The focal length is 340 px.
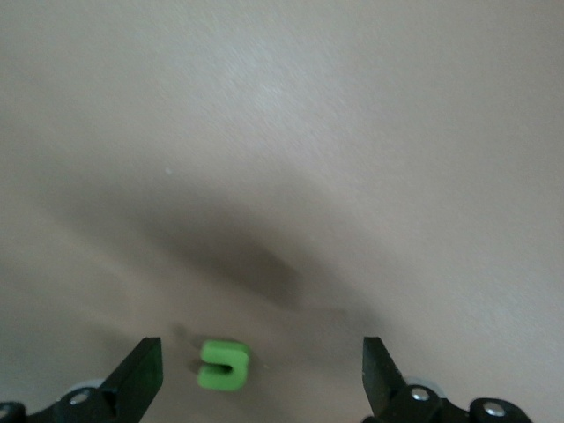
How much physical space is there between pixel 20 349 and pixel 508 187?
0.26 meters

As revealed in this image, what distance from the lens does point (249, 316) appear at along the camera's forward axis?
176mm

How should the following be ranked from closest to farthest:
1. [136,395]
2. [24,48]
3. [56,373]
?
1. [136,395]
2. [24,48]
3. [56,373]

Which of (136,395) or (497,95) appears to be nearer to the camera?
(136,395)

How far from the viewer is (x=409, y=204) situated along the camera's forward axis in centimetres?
17.2

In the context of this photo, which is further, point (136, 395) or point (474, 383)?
point (474, 383)

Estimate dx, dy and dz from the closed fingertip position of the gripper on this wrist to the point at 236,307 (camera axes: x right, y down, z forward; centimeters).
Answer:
(-1.4, -1.5, 1.1)

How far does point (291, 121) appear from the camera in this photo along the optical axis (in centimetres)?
16.2

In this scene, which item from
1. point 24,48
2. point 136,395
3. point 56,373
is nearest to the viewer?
point 136,395

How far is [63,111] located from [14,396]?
147 mm

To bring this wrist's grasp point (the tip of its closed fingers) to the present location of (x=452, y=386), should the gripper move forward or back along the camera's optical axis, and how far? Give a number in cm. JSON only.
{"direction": "forward", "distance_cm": 2.6}

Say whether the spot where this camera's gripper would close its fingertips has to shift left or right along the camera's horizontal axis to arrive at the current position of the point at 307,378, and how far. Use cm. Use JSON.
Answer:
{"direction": "right", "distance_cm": 2.2}

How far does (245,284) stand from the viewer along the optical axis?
0.17 m

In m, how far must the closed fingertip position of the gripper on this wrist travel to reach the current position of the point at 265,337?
0.01

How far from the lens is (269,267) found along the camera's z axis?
0.17 metres

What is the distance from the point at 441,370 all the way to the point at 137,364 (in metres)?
0.16

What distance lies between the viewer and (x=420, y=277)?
0.18 metres

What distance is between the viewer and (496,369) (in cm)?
19.0

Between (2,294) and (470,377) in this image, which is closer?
(2,294)

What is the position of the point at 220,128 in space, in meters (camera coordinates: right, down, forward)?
(-0.030, -0.041, 0.161)

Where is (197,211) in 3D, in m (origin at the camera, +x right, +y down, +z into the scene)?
(-0.042, -0.002, 0.166)

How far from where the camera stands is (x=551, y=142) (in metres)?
0.17

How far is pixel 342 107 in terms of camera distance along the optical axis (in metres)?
0.16

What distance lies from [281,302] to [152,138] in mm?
102

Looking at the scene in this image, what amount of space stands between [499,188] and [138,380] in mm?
187

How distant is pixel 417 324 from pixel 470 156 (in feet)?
0.30

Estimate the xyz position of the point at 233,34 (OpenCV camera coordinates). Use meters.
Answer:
(-0.024, -0.082, 0.155)
